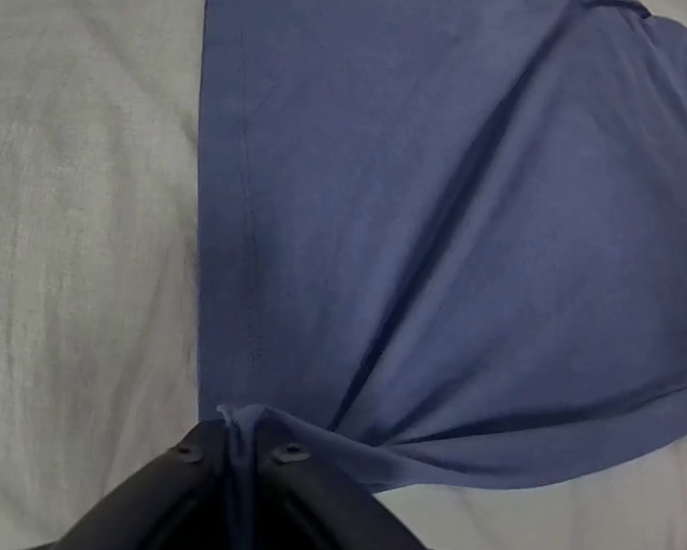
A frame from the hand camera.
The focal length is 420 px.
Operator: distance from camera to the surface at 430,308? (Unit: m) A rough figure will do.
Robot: About 0.15 metres
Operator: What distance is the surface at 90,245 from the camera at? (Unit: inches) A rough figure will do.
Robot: About 5 inches
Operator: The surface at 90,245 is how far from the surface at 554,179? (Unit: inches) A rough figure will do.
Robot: About 9 inches
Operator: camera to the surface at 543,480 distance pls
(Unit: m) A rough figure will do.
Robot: About 0.14 metres
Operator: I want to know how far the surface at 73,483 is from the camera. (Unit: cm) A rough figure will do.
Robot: About 10 centimetres
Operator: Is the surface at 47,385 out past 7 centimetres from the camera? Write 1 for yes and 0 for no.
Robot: 1
